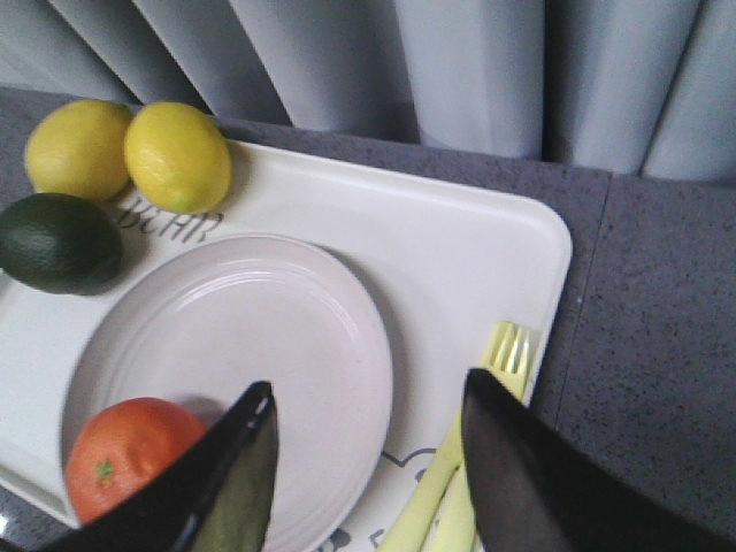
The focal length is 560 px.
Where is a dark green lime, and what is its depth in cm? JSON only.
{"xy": [60, 242], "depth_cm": 34.8}
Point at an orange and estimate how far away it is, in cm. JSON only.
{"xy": [136, 437], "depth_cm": 27.3}
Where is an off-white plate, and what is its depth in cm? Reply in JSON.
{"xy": [251, 307], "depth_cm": 36.0}
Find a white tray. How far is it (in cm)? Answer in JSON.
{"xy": [451, 259], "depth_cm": 33.9}
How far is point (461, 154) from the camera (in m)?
0.374
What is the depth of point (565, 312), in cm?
31.3
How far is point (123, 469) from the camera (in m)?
0.268
